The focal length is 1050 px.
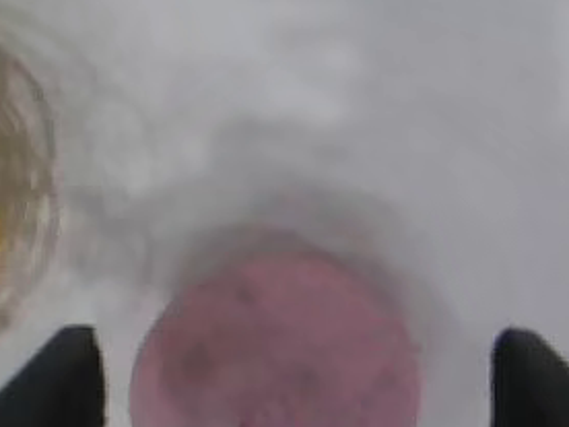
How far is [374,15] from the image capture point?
261mm

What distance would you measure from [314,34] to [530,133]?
59mm

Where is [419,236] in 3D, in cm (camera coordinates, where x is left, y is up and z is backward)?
(-3.4, -0.6, -26.7)

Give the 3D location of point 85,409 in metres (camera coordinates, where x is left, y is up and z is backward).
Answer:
(0.021, -0.020, -0.112)

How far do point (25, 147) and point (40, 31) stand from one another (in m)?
0.030

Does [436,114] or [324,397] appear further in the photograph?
[436,114]

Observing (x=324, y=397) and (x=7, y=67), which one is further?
(x=7, y=67)

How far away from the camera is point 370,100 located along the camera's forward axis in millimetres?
264

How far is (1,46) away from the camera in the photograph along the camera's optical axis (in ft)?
0.902

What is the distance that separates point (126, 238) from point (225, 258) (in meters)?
0.027

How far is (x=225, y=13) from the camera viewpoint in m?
0.266

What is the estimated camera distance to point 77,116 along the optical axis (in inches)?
10.82

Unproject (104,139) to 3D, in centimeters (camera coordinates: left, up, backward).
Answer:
(4.7, 1.9, -27.5)

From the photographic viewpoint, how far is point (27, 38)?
27.4cm

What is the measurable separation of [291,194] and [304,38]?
1.58 inches

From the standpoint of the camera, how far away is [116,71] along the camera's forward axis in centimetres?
27.2

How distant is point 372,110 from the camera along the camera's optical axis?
26.4cm

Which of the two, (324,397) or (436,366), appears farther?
(436,366)

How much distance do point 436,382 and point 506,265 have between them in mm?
35

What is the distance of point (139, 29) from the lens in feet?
0.884

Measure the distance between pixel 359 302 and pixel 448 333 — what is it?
0.030 metres
